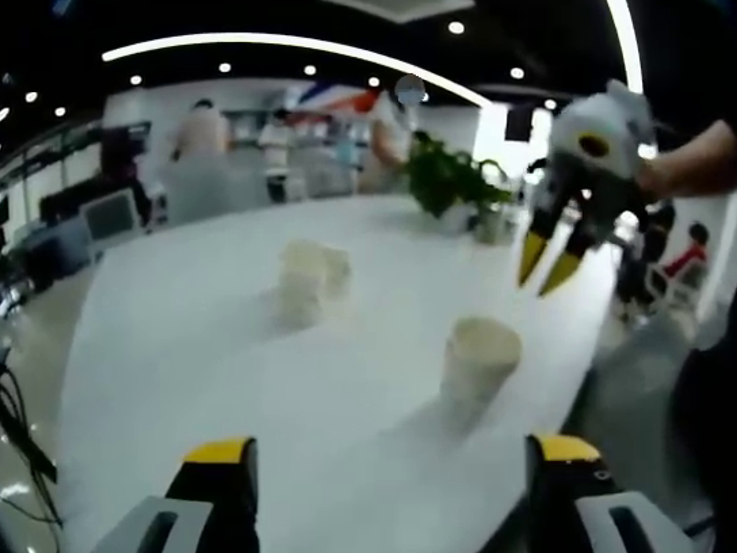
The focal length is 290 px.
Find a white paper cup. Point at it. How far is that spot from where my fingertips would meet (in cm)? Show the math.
Where the fingertips would meet: at (379, 429), depth ≈ 12.4 cm
White paper cup: at (482, 349), depth ≈ 26.5 cm
Ahead = object depth - fingertip depth = 26.5 - 12.4 = 14.1 cm
Right of the fingertips ≈ 9.6 cm
Down from the fingertips ≈ -2.1 cm
Distance = √(ahead² + right² + down²) = √(14.1² + 9.6² + (-2.1)²) = 17.2 cm
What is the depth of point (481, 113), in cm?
442.4
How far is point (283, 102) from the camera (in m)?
3.801
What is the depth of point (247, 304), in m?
0.442
